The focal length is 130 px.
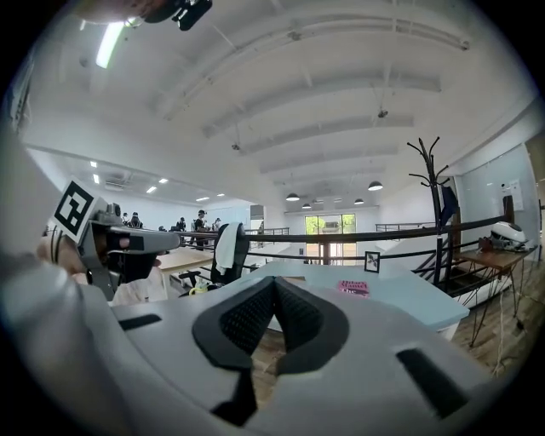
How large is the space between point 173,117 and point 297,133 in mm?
3239

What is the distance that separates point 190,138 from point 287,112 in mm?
2533

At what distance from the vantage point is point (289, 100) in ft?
6.861

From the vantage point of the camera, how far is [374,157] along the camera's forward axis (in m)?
3.864

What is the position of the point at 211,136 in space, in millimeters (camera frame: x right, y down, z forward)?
(-1803, -2153, 3070)

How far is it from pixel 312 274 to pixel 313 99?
325.5 centimetres

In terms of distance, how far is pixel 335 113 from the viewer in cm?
255.2

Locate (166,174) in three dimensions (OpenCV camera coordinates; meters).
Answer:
(-2.422, -0.864, 2.266)

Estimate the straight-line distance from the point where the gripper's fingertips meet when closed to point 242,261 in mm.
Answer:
1194

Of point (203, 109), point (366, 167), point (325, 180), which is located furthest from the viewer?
point (325, 180)

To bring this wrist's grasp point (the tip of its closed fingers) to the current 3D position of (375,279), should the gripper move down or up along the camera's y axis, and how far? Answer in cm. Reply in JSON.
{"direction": "down", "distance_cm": 37.3}

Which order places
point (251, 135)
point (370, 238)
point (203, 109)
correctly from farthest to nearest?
point (251, 135) > point (203, 109) > point (370, 238)

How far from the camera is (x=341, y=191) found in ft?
21.691

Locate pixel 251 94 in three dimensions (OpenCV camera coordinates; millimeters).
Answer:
(-490, -2410, 2033)

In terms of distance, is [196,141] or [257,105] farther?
[196,141]

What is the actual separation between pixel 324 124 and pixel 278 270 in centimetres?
385.4

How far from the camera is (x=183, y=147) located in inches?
100.36

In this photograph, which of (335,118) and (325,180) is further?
(325,180)

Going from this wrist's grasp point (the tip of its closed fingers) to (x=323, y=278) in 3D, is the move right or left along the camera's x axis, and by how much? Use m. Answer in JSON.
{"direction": "right", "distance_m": 0.331}

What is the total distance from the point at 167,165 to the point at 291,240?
10.091 ft

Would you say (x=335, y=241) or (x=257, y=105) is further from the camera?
(x=257, y=105)

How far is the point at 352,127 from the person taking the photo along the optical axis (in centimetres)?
281.4

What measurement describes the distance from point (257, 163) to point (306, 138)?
2.302 meters

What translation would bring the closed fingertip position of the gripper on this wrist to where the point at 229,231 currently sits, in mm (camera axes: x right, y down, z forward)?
(-480, 138, 1189)

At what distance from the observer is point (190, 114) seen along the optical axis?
2136 mm

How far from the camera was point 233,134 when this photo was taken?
3.172m

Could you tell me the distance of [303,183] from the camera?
6288 mm
